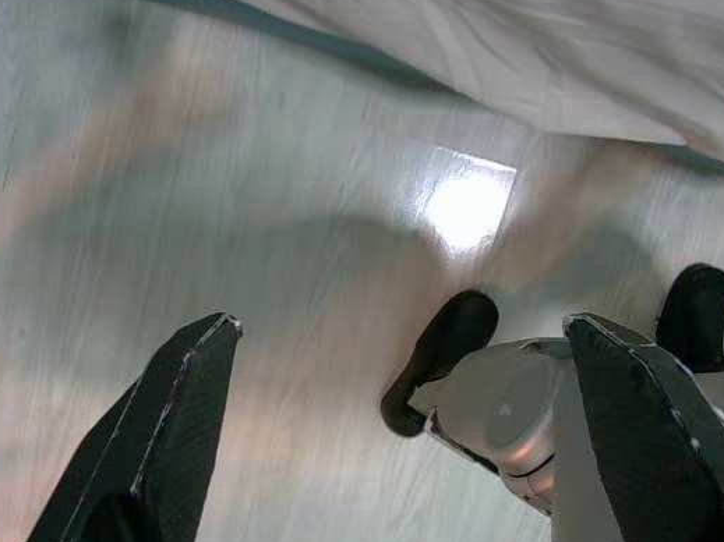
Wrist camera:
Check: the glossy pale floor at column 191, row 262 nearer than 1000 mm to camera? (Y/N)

Y

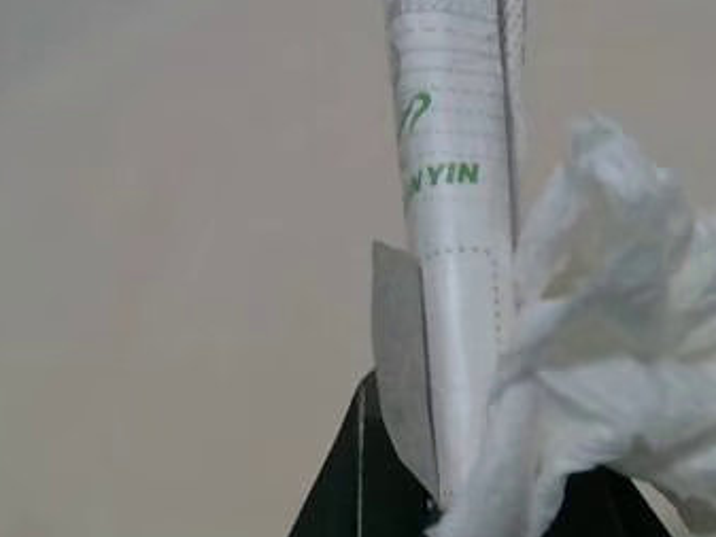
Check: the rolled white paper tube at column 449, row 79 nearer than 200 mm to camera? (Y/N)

Y

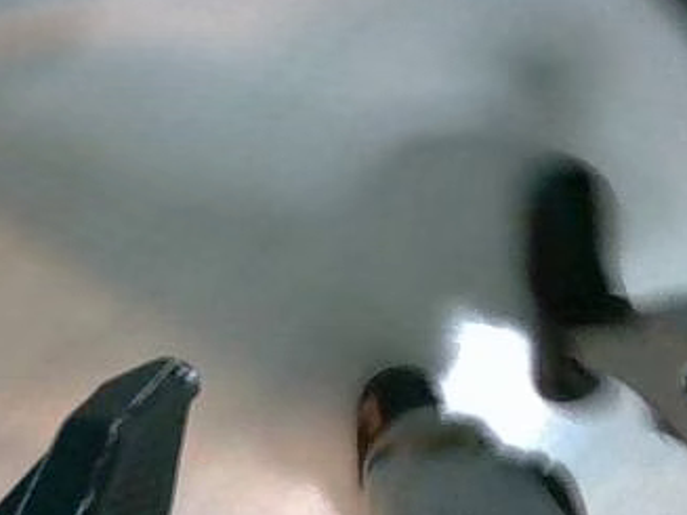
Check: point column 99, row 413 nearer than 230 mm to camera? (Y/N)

Y

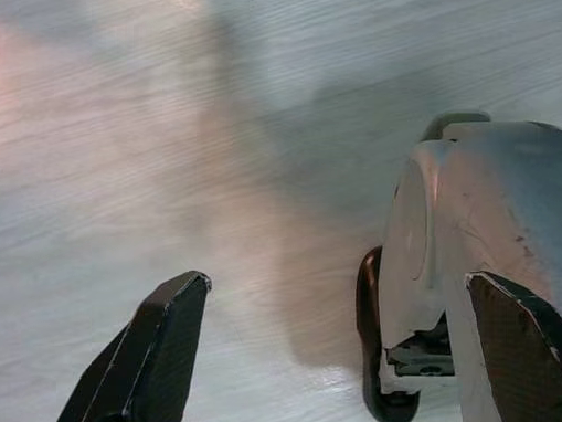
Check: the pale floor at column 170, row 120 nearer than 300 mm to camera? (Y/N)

N

